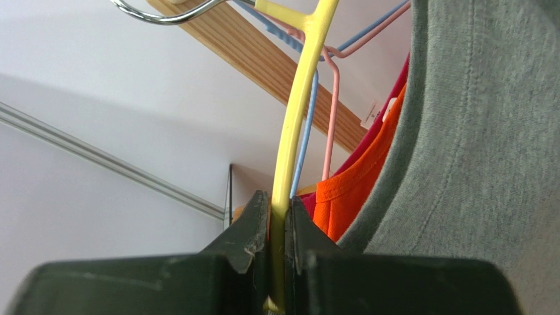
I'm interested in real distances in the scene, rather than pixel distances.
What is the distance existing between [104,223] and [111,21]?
0.545 m

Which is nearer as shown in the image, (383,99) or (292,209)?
(292,209)

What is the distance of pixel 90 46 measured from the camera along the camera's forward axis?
0.571 meters

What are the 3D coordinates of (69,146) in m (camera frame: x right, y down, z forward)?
(-0.533, -0.028, 0.813)

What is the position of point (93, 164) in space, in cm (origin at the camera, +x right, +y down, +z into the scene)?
(-50.1, 2.0, 86.4)

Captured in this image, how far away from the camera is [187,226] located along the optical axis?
1.026 m

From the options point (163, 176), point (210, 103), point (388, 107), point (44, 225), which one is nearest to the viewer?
point (388, 107)

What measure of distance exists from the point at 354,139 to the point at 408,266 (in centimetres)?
45.9

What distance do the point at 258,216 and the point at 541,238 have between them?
126 mm

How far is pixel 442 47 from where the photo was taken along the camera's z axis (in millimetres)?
122

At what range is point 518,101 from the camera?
13.1cm

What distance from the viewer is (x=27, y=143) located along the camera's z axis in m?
0.768

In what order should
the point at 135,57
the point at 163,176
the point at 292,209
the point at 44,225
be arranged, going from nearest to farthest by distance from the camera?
the point at 292,209, the point at 135,57, the point at 44,225, the point at 163,176

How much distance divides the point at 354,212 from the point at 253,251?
174mm

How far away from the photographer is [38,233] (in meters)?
0.741

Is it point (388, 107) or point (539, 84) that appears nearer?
point (539, 84)

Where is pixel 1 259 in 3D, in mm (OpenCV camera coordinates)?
(-597, 219, 683)

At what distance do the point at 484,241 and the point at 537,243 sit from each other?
0.028 meters

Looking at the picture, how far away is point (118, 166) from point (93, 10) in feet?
1.578

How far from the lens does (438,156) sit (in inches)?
4.90

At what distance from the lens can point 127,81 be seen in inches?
25.01

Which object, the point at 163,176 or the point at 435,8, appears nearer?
the point at 435,8

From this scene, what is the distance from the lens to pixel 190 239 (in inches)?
40.32
